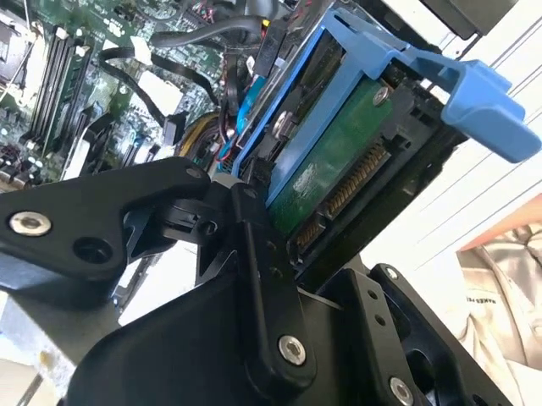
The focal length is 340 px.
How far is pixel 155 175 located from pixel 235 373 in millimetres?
61

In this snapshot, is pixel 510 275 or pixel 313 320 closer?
pixel 313 320

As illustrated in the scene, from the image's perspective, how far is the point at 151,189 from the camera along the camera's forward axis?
9.3 centimetres

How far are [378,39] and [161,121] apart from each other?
11.8 centimetres

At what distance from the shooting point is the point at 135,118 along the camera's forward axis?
1.229 feet

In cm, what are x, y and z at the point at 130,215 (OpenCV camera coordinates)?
(-3.9, 0.4, 9.3)

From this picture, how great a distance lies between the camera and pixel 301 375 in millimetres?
61

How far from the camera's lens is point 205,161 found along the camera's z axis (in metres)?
0.380

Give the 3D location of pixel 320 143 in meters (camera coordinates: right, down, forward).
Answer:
(0.019, -0.022, 0.127)

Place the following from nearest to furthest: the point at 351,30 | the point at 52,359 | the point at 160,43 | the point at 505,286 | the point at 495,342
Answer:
the point at 52,359 < the point at 351,30 < the point at 160,43 < the point at 495,342 < the point at 505,286

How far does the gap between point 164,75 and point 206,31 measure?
0.697ft

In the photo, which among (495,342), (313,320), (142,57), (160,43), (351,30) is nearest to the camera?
(313,320)

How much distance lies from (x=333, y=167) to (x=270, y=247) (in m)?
0.038

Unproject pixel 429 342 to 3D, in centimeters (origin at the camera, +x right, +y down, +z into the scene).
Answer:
(4.7, 4.2, 9.8)

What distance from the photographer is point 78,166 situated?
33.4 centimetres

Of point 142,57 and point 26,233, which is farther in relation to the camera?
point 142,57

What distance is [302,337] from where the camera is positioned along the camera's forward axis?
0.069m

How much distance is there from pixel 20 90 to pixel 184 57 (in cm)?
19.0

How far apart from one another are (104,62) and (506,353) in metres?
0.656

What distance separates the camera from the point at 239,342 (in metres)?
0.069

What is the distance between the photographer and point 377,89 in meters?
0.107

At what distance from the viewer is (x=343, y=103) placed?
12.2 cm
